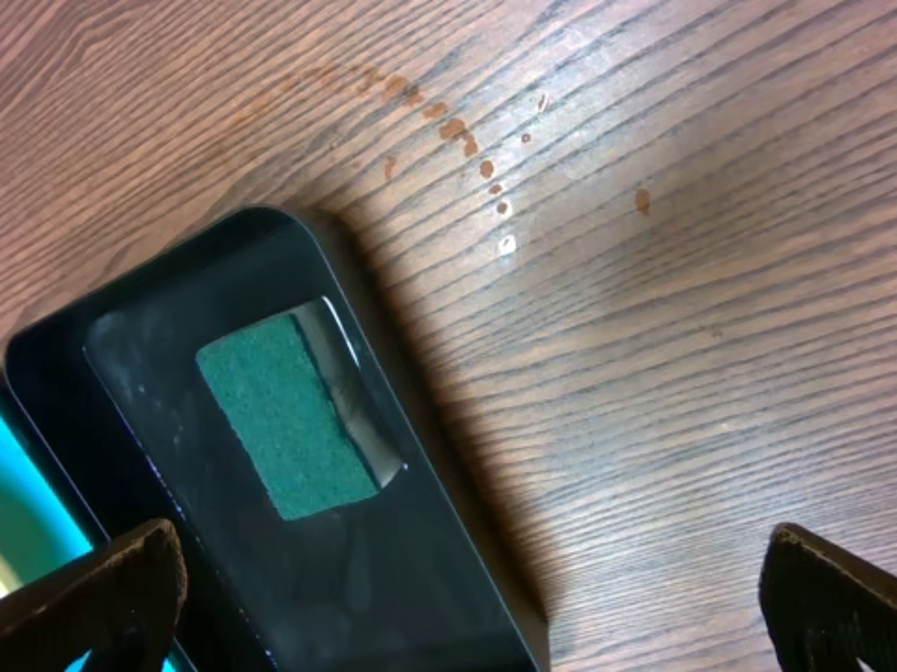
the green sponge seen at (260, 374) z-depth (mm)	264
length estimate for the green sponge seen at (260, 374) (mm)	91
